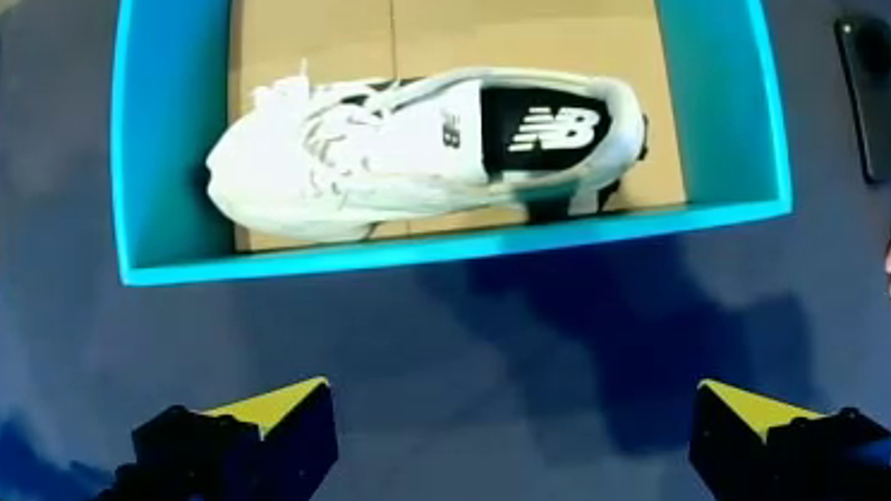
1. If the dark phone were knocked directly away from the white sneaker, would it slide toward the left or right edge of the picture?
right
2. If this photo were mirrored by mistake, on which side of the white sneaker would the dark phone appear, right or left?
left
